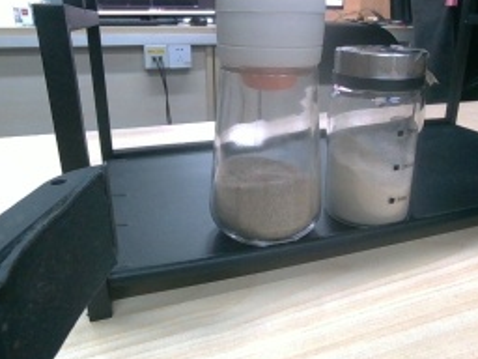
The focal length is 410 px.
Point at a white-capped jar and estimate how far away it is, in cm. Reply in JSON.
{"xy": [267, 114], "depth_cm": 23.6}
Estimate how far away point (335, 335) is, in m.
0.210
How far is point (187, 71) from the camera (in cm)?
171.1
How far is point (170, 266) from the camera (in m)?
0.233
